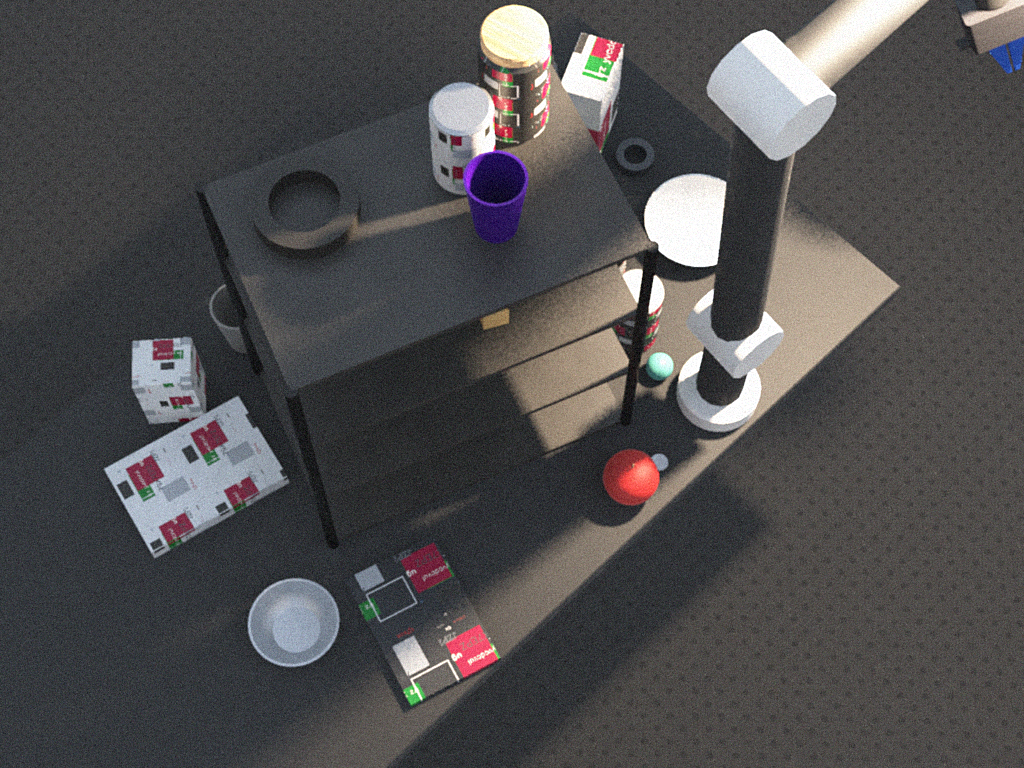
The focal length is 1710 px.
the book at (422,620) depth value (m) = 2.10
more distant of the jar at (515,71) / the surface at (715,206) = surface at (715,206)
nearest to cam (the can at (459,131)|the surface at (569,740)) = can at (459,131)
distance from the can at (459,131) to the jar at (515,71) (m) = 0.09
